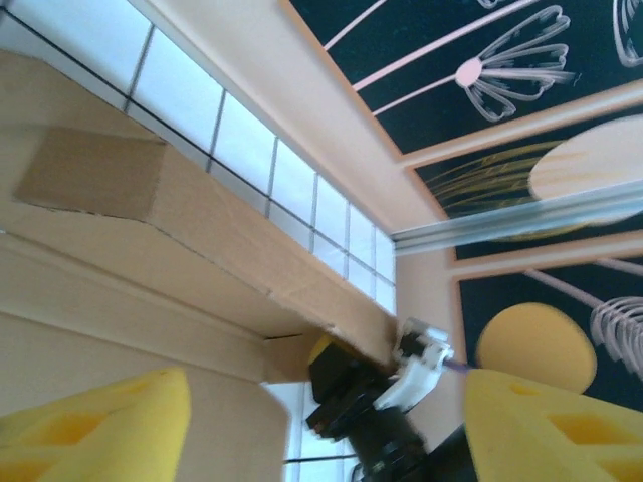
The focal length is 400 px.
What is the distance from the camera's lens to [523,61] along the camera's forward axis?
46.6 centimetres

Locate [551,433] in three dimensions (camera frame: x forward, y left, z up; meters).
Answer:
(0.064, -0.037, -0.031)

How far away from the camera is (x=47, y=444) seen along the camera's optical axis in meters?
0.06

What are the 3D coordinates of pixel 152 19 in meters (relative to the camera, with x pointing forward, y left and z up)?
(0.397, 0.169, 0.226)

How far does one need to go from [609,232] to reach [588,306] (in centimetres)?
14.0

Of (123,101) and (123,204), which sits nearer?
(123,204)

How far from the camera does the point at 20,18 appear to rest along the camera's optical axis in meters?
0.29

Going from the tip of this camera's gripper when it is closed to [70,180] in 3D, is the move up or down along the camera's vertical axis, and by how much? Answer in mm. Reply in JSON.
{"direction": "up", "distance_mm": 62}

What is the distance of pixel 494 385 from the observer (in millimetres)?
81

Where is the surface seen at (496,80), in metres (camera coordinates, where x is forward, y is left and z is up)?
(0.495, -0.222, 0.204)

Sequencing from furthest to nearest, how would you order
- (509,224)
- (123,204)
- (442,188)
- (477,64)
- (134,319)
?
(509,224) → (442,188) → (477,64) → (134,319) → (123,204)

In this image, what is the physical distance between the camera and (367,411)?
0.34 m

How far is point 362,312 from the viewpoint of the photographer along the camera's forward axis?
12.59 inches

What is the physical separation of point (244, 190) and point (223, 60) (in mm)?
158

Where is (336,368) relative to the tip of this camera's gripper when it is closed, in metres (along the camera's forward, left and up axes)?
(0.270, -0.014, -0.080)

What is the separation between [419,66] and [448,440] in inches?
16.08

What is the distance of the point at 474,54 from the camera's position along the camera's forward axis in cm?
46.1

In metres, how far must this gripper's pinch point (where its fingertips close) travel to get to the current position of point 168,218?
0.12

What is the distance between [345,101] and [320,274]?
33.8 cm

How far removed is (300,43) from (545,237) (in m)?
0.58

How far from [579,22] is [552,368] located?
1.732 feet

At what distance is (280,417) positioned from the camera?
0.45 m

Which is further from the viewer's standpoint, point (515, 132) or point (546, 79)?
point (515, 132)

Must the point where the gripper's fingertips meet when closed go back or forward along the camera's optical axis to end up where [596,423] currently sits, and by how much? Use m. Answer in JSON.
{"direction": "back", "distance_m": 0.023}

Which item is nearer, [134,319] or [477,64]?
[134,319]

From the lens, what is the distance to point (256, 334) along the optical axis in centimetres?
43.4

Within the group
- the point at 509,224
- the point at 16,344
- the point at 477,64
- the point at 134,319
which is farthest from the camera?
the point at 509,224
